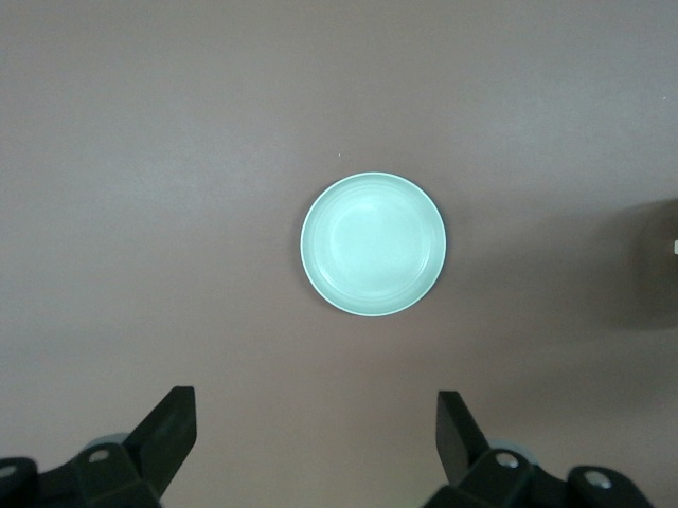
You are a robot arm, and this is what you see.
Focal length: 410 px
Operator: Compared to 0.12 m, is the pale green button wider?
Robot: Yes
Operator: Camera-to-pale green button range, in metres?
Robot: 0.539
